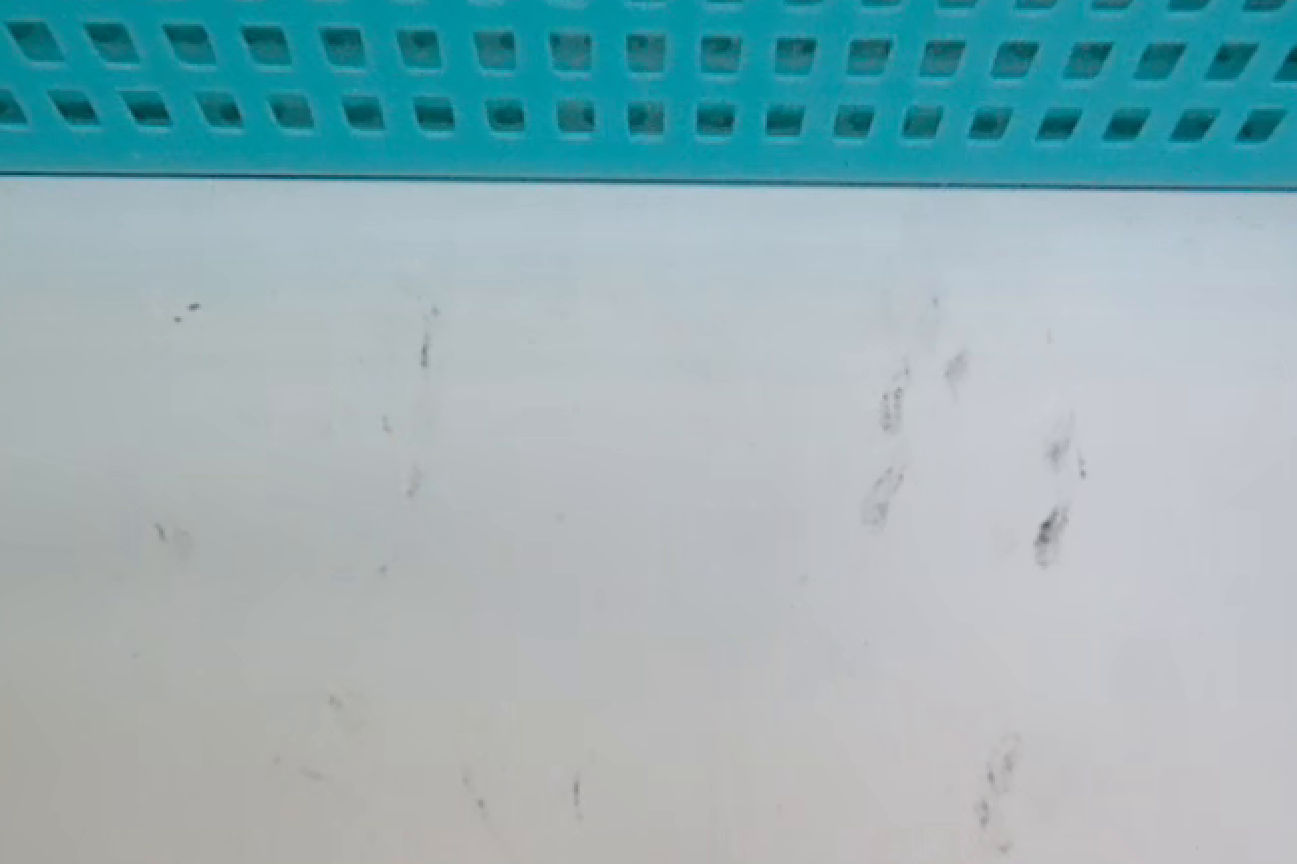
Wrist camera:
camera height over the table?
It's 15.6 centimetres up.

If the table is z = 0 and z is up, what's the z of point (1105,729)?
Its height is 0.0 centimetres.

